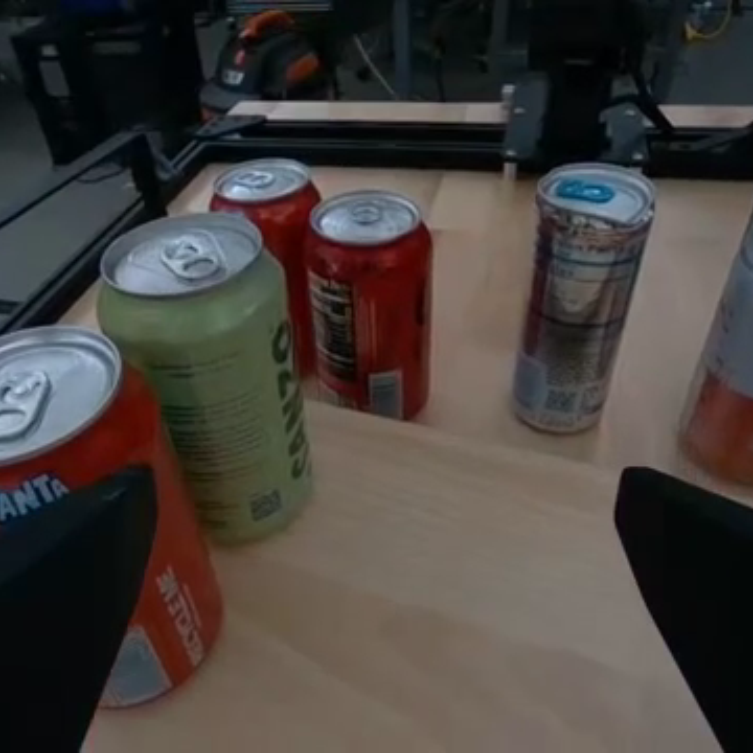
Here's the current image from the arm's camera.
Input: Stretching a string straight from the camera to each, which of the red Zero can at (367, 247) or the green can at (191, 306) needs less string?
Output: The green can
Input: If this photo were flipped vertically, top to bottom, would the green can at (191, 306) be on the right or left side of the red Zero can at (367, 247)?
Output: Left
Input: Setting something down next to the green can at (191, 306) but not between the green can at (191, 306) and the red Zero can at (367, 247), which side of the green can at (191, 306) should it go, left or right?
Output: Left
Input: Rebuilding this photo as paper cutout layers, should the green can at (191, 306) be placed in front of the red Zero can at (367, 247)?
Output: Yes
